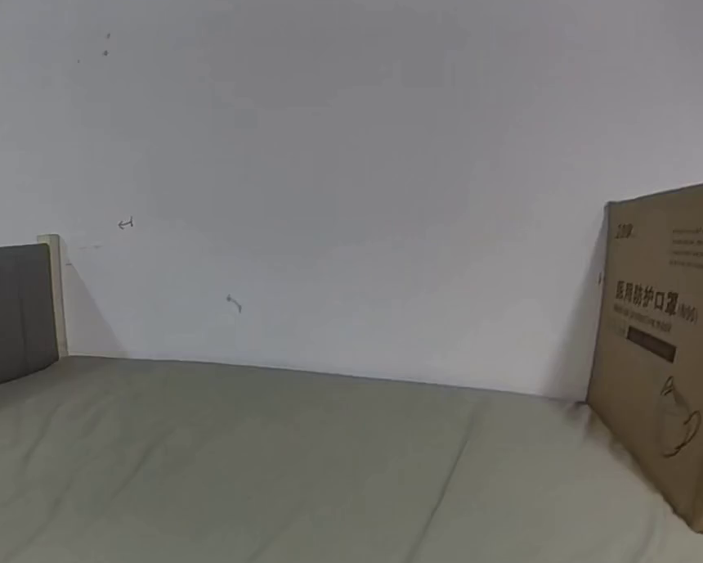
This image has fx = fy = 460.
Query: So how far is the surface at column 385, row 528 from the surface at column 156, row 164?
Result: Approximately 1.100 m
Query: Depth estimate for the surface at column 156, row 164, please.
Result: Approximately 1.193 m
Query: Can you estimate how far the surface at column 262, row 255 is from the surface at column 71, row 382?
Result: Approximately 0.574 m
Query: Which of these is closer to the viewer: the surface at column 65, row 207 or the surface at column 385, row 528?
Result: The surface at column 385, row 528
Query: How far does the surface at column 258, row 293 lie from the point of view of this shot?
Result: Approximately 1.179 m
